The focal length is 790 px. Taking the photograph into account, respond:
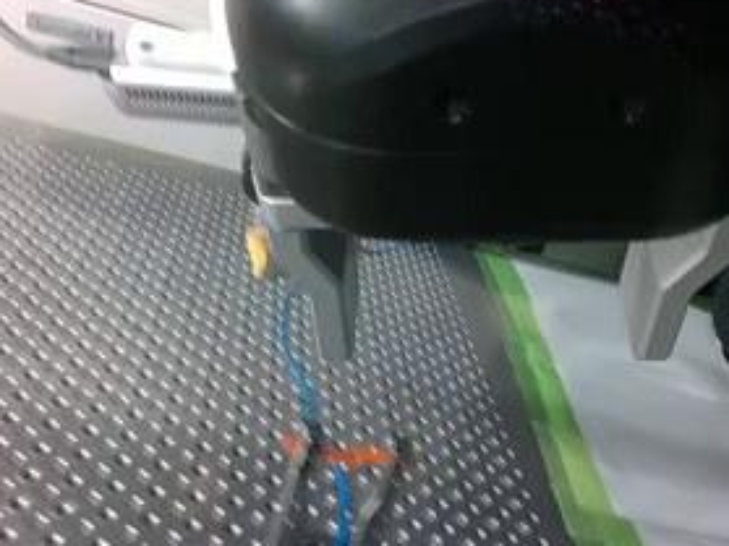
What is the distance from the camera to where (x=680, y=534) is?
0.503 metres

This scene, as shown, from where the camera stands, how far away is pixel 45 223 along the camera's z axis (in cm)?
63.9

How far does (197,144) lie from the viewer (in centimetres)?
95.1

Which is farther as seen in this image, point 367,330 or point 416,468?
point 367,330

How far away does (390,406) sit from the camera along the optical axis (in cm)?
54.3

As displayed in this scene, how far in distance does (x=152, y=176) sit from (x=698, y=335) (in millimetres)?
600

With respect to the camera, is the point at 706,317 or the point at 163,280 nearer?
the point at 163,280

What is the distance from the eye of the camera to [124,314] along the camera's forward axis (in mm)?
557

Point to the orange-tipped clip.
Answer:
[335, 455]

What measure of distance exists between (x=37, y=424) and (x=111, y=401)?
4.5cm

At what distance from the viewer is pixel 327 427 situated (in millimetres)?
503

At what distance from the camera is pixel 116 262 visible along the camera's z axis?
2.024 feet

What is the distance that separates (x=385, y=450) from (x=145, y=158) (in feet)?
1.490

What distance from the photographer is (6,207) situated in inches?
25.37

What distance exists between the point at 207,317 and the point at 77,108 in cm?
52.7

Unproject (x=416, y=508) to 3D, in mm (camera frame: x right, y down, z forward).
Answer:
(30, 137, 457)

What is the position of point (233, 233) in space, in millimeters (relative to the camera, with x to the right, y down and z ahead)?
(-115, -34, 717)
